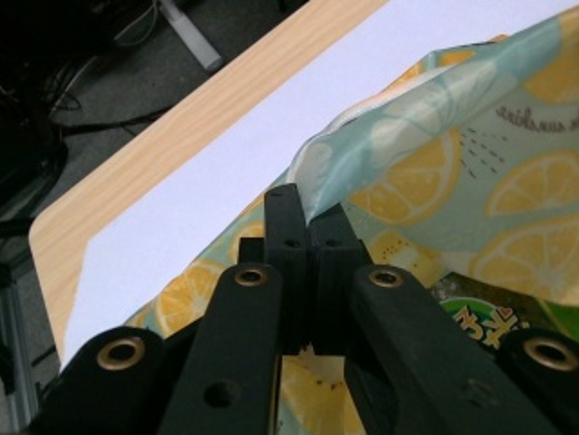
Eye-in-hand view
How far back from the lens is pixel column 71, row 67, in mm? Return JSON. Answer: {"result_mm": 1653}
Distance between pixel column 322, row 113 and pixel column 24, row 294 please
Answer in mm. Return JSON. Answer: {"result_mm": 1263}
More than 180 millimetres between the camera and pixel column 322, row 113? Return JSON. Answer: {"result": true}
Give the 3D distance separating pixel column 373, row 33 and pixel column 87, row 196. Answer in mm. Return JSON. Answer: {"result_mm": 318}
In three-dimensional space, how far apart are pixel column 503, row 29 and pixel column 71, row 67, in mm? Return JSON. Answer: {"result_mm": 1821}
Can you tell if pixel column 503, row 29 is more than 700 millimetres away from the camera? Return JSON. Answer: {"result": false}
